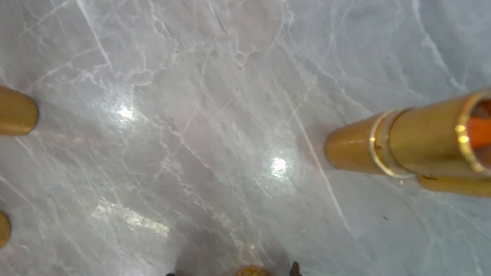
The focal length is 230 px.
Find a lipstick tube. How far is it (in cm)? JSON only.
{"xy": [404, 143], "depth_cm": 5.8}
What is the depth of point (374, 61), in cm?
10.3
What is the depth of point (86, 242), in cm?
9.8
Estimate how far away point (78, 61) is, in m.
0.100
